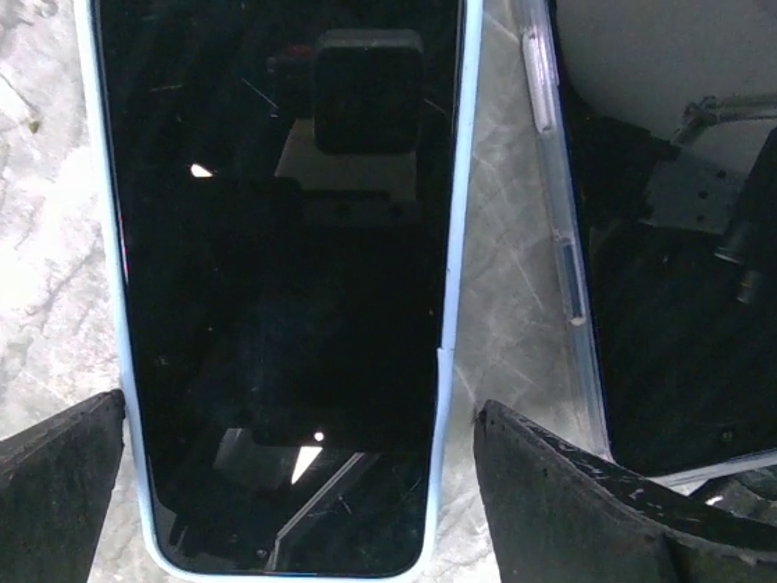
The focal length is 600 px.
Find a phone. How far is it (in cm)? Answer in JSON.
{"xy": [281, 110], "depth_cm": 12.0}
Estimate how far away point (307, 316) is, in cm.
13.5
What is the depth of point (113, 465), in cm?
14.1
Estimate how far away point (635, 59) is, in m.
0.112
